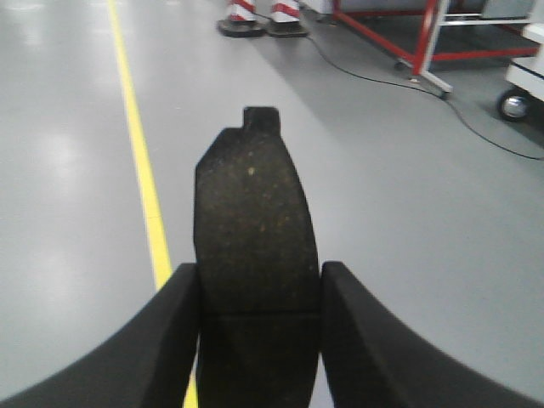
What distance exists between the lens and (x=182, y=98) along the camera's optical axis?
2510 millimetres

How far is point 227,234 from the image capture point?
119 millimetres

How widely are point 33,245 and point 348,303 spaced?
1.609 m

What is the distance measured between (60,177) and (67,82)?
1.029m

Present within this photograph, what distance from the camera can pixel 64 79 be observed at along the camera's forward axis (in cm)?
261.2

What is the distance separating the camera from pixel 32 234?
4.985 feet

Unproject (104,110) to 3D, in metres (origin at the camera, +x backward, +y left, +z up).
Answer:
(-2.324, 0.866, 0.421)

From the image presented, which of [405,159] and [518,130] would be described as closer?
[405,159]

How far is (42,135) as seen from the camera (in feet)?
6.776

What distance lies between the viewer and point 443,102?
105.96 inches

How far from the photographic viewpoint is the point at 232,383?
119 millimetres

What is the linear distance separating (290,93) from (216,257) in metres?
2.639

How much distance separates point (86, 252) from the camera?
4.786ft

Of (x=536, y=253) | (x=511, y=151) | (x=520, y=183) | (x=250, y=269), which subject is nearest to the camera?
(x=250, y=269)

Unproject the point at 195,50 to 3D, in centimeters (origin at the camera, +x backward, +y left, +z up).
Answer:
(-319.9, 50.2, 103.5)

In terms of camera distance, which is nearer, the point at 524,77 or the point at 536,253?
the point at 536,253

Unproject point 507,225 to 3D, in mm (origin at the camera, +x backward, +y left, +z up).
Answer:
(-1725, -1011, -161)

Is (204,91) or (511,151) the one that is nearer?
(511,151)

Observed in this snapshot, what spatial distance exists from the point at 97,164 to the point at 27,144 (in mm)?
390

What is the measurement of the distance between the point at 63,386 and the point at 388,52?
3662mm

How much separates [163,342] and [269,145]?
0.064 meters

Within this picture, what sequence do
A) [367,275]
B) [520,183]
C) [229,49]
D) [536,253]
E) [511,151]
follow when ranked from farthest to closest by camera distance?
[229,49] > [511,151] > [520,183] > [536,253] > [367,275]

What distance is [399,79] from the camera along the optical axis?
2958mm
